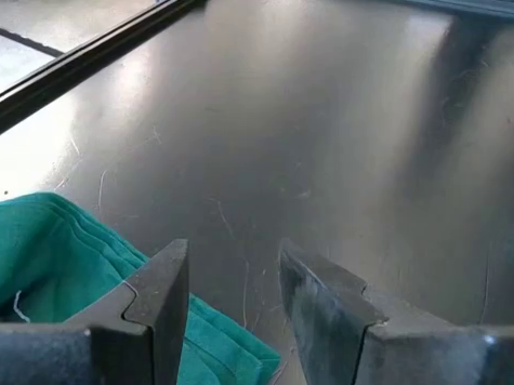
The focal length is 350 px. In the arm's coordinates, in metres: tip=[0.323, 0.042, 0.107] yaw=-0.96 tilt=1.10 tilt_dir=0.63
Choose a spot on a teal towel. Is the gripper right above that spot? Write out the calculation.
Teal towel: pixel (36, 250)
Going straight down, the gripper lands at: (234, 364)
Error right in the picture ≈ -0.120 m
Error up in the picture ≈ 0.063 m
Picture right, in the arm's axes = (cos(yaw), sin(yaw)) = (cos(-0.96), sin(-0.96)) = (0.574, -0.819)
Picture up, in the arm's axes = (-sin(yaw), cos(yaw)) = (0.819, 0.574)
Move = error right × picture right + error up × picture up = -0.120 × (0.574, -0.819) + 0.063 × (0.819, 0.574) = (-0.017, 0.134) m
Goal = tip + move = (0.323, 0.042) + (-0.017, 0.134) = (0.306, 0.176) m
Length of the move = √((-0.017)² + 0.134²) = 0.135 m
Lined up (within 0.02 m)? 0.135 ≥ 0.02, so no
